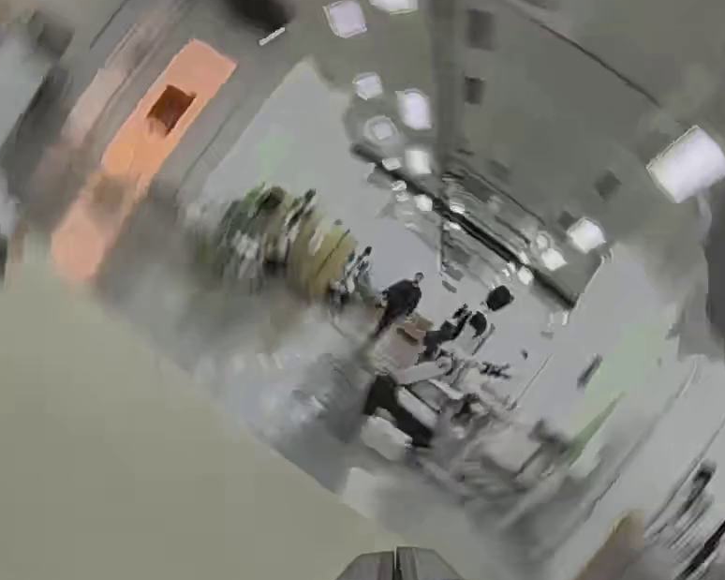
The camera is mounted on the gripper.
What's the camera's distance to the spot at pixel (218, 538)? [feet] 2.4 ft
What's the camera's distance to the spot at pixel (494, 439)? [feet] 14.9 ft
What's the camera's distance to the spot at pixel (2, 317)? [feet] 2.8 ft
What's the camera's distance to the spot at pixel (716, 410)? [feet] 8.6 ft
